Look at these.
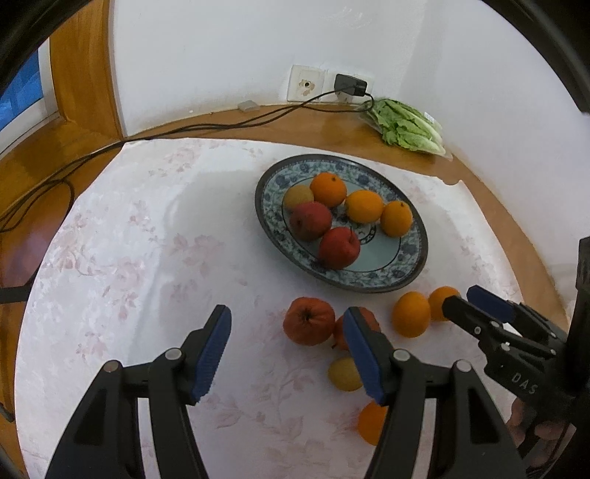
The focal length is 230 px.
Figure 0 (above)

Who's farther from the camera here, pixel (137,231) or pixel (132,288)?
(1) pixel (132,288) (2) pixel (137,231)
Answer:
(2) pixel (137,231)
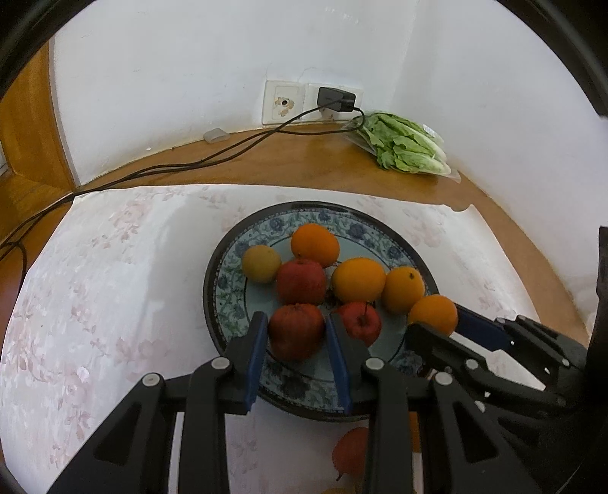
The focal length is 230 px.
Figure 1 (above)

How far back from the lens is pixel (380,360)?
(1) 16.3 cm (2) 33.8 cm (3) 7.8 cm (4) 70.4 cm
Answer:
(3) 7.8 cm
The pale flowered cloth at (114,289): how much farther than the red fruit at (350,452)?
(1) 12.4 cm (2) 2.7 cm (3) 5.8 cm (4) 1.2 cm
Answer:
(3) 5.8 cm
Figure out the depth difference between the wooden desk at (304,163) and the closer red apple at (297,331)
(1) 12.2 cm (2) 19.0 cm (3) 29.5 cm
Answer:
(2) 19.0 cm
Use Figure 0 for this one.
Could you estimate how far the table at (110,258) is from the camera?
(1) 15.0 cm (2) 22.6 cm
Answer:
(1) 15.0 cm
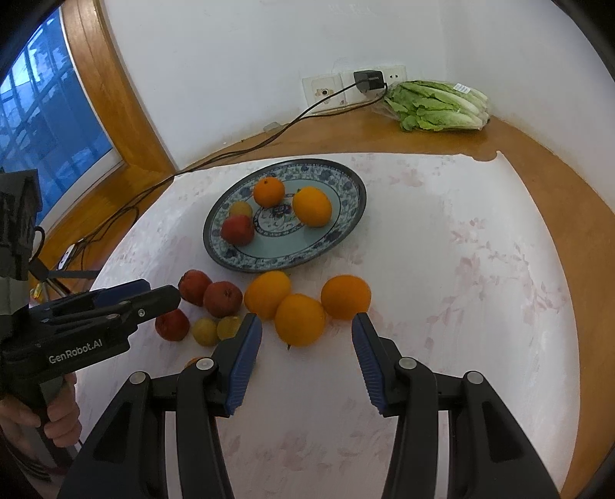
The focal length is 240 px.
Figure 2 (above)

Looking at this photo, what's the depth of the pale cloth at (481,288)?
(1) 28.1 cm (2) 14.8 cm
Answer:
(2) 14.8 cm
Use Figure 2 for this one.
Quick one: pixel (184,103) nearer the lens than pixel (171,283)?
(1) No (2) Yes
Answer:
(1) No
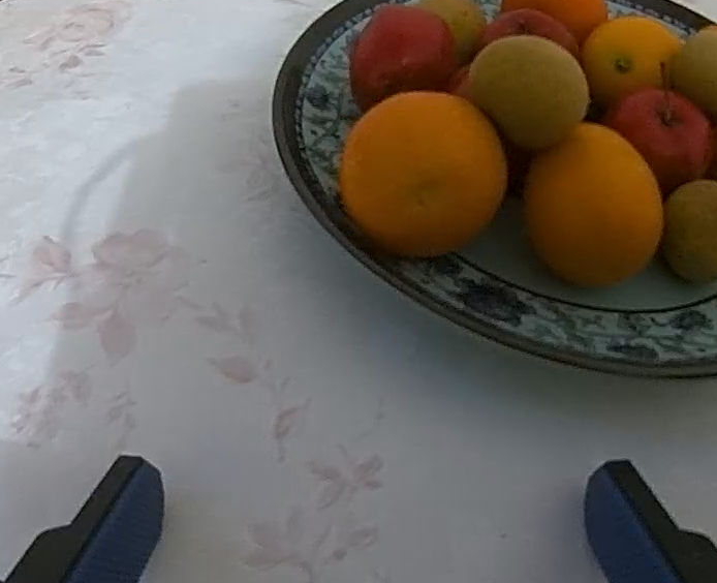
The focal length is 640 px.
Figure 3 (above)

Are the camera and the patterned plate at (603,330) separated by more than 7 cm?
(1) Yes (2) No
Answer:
(1) Yes
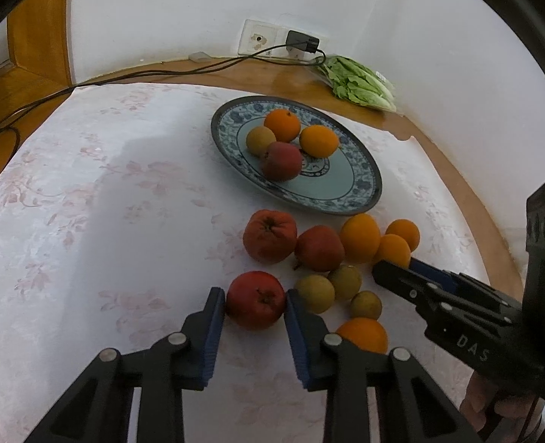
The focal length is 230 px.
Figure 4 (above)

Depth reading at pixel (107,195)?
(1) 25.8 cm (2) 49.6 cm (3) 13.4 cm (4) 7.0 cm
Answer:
(3) 13.4 cm
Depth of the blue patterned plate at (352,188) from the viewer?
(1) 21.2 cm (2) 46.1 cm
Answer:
(1) 21.2 cm
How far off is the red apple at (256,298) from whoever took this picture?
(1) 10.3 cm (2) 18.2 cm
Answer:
(1) 10.3 cm
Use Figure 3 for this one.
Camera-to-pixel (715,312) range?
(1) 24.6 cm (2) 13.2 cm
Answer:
(2) 13.2 cm
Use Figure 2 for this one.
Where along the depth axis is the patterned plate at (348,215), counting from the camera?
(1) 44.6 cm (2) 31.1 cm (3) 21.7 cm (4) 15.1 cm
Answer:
(3) 21.7 cm
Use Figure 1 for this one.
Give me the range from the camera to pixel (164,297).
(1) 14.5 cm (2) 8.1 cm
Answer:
(1) 14.5 cm
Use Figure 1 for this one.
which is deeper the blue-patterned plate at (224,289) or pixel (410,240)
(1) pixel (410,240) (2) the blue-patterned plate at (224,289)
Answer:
(1) pixel (410,240)
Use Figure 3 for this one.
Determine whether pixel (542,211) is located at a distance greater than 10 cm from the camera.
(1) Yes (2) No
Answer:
(1) Yes
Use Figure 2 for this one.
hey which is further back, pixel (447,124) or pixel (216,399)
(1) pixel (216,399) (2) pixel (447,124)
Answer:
(2) pixel (447,124)
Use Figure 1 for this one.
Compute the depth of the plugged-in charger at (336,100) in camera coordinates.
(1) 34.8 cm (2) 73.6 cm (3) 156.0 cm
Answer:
(1) 34.8 cm
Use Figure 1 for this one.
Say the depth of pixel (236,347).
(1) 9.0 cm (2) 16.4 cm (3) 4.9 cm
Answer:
(1) 9.0 cm
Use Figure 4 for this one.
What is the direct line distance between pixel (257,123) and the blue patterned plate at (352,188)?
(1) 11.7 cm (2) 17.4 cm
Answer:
(1) 11.7 cm
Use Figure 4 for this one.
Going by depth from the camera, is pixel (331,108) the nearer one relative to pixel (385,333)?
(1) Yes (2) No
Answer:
(2) No
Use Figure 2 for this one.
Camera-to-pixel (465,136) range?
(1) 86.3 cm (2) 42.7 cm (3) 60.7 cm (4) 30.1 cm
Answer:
(4) 30.1 cm
